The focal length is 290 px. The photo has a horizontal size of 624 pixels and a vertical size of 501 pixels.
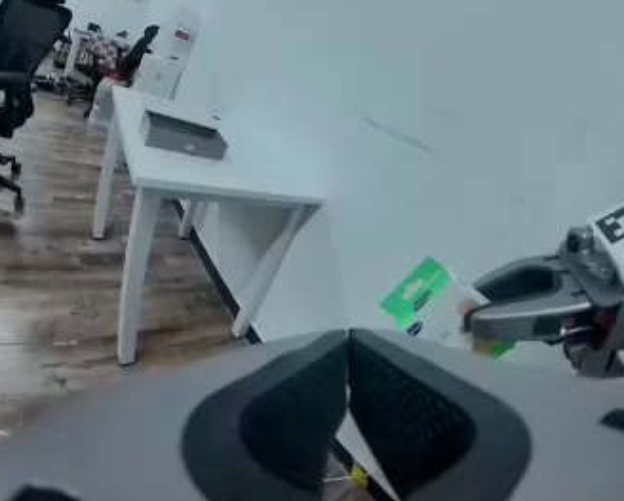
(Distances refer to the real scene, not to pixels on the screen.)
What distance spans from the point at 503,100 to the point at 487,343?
0.63m

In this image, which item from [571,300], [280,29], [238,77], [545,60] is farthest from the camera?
[238,77]

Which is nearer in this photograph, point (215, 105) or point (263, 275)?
point (263, 275)

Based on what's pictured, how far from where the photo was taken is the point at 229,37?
1.44 meters

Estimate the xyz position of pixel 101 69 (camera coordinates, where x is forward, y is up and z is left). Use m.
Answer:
(2.138, 1.635, 2.120)

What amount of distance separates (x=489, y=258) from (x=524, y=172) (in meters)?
0.22

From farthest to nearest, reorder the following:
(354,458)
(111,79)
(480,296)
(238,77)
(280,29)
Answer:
(111,79), (238,77), (280,29), (354,458), (480,296)

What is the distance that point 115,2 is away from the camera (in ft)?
11.59

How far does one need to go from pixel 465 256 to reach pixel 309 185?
22.46 inches

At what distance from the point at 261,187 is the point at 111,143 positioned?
0.86 meters

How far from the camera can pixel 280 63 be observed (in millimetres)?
1107

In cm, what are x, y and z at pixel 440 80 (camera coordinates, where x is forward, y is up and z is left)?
(64.7, 46.0, -35.2)

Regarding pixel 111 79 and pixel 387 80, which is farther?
pixel 111 79

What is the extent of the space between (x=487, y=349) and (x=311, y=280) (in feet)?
2.68

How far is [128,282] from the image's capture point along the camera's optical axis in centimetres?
74.2

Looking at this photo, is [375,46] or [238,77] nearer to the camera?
[375,46]

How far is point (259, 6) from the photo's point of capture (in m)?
1.23

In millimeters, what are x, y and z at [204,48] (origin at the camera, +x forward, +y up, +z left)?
(1681, 1396, 813)

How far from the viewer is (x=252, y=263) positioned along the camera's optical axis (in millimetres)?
1265

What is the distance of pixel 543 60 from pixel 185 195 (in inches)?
36.84

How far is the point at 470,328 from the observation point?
23.2 centimetres

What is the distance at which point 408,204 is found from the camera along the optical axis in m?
0.76

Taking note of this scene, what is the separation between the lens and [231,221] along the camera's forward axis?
137.8cm
